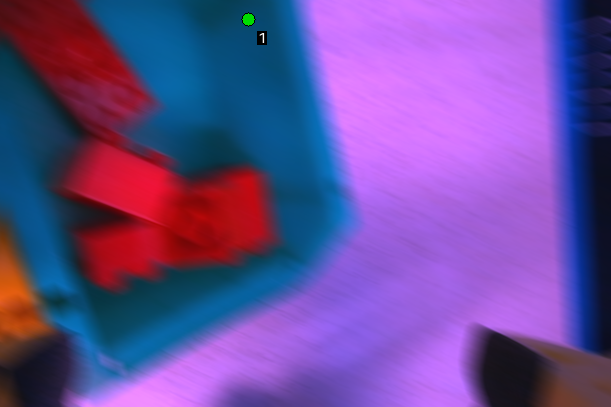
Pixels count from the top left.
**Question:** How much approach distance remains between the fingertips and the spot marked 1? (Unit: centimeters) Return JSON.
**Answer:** {"result_cm": 12.5}

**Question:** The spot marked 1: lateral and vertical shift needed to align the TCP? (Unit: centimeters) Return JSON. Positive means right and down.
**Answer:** {"right_cm": -1.3, "down_cm": -6.1}

